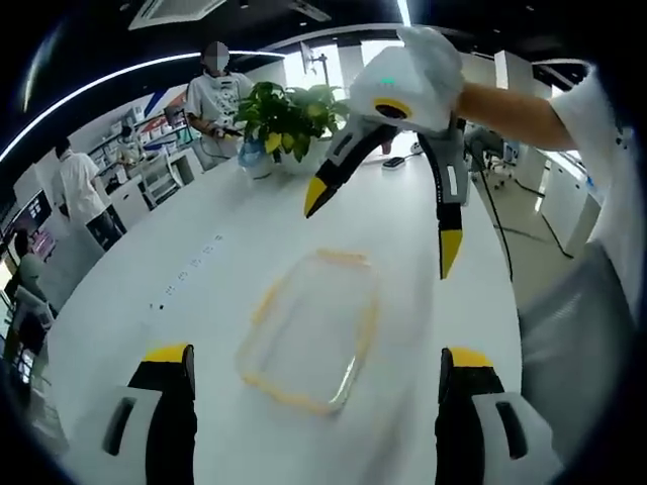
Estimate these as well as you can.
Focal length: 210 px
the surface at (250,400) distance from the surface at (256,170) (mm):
690
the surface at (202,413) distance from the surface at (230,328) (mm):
135
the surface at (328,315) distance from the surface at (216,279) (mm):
217
